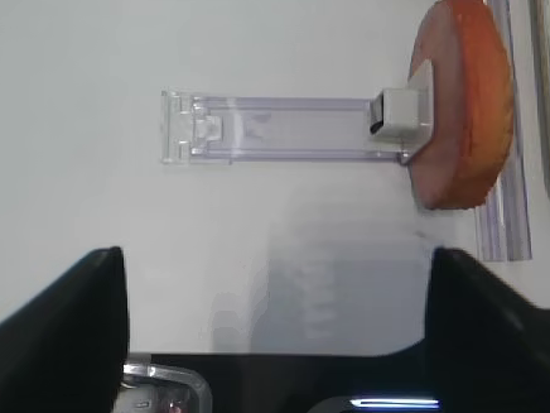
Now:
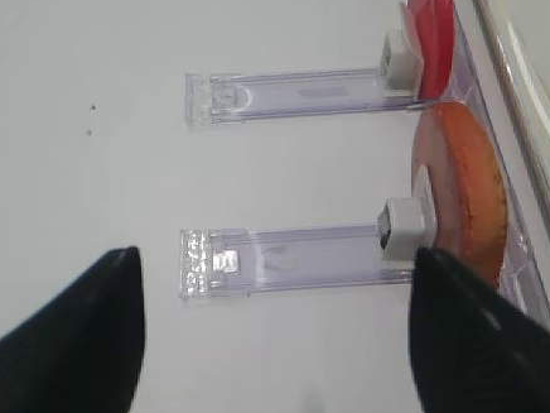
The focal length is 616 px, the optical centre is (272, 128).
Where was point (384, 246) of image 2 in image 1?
[373, 132]
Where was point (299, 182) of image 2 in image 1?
[290, 44]
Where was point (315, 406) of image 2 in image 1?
[287, 274]
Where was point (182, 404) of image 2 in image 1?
[159, 264]
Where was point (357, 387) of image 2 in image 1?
[328, 259]
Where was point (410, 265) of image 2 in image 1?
[395, 149]
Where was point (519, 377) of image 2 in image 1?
on the gripper
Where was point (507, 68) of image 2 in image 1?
out of view
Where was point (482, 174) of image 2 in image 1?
[494, 100]
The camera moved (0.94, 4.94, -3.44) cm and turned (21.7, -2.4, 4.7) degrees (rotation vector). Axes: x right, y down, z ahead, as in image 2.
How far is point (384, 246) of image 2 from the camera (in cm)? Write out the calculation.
Match in image 1: (373, 132)
Lens distortion: small
Without the rotation = (373, 132) rotated by (-21.7, 2.4, -4.7) degrees = (419, 368)
Parallax in y = 368 - 246 = 122 px
Pixels from centre = 368 - 128 = 240 px
Depth = (focal length · move down - pixels from centre · move ahead) / parallax = (616 · 4.94 - 240 · (-3.44)) / 122 = (3043.04 - (-825.6)) / 122 = 3868.64 / 122 = 31.7 cm
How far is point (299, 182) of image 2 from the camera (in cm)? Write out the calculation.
Match in image 1: (290, 44)
Lens distortion: small
Without the rotation = (290, 44) rotated by (-21.7, 2.4, -4.7) degrees = (320, 278)
Parallax in y = 278 - 182 = 96 px
Pixels from centre = 278 - 128 = 150 px
Depth = (focal length · move down - pixels from centre · move ahead) / parallax = (616 · 4.94 - 150 · (-3.44)) / 96 = (3043.04 - (-516)) / 96 = 3559.04 / 96 = 37.1 cm
